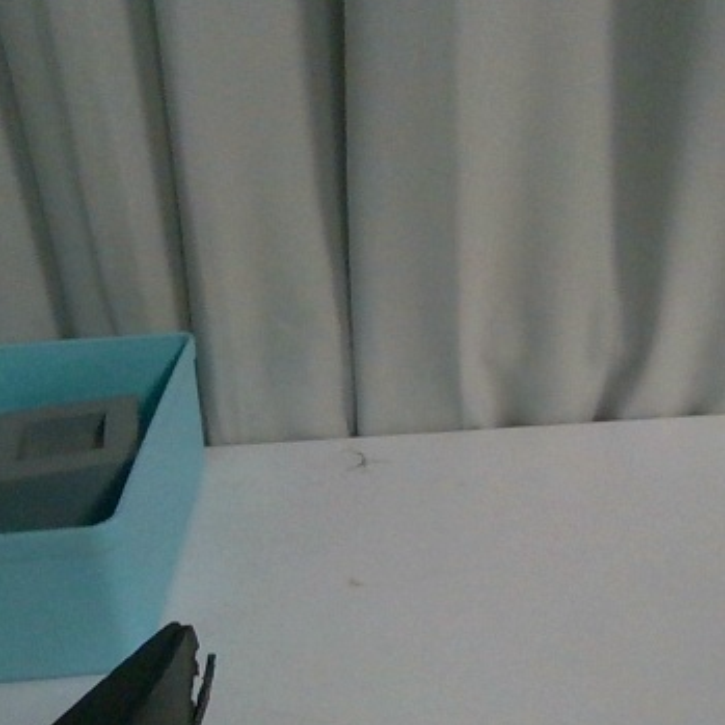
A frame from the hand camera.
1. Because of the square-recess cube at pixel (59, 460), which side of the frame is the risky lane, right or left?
Left
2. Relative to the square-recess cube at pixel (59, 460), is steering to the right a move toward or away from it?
Away from
